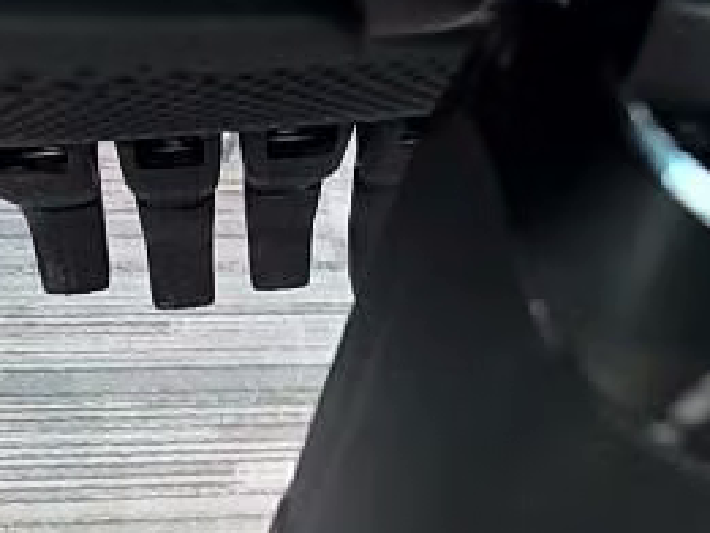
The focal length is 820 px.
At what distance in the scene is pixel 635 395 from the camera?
0.060 meters

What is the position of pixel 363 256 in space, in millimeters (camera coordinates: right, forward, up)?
(1, 145, 2)

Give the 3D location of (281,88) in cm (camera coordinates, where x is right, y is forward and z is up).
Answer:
(-0.7, 7.9, 1.7)

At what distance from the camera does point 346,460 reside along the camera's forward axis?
3.07 inches

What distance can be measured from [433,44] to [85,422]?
609 mm

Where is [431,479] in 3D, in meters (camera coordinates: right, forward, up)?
(0.006, 0.070, -0.017)

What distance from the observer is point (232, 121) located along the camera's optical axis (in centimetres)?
9.1

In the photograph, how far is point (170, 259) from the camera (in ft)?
0.563

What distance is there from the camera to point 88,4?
0.199ft

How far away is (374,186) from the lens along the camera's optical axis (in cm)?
13.0

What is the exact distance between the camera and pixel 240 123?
9.3 centimetres

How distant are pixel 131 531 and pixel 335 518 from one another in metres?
0.575

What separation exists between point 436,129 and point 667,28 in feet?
0.060

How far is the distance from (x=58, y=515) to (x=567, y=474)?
603 mm

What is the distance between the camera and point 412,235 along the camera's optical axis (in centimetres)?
7.0

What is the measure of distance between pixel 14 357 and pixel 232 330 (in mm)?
175

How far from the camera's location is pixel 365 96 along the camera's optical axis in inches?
3.25

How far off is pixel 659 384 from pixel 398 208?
0.079 feet
